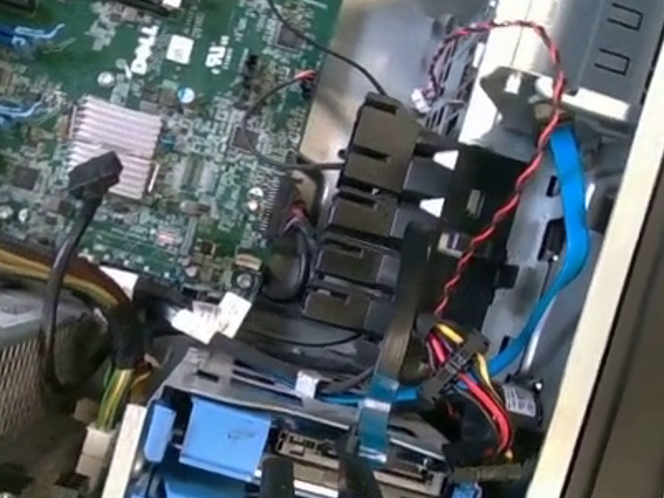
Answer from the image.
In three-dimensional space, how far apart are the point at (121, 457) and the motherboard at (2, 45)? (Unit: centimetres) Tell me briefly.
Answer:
Approximately 24.4 centimeters.
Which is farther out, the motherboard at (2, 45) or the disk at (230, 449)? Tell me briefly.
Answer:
Probably the motherboard.
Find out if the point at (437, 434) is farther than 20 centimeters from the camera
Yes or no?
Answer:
Yes.
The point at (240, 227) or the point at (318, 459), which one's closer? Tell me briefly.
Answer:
The point at (318, 459) is closer.
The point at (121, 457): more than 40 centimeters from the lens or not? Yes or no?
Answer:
No.
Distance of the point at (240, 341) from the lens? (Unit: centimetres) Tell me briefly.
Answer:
Looks like 29.5 centimeters.
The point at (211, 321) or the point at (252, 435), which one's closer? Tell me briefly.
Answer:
The point at (252, 435) is closest.
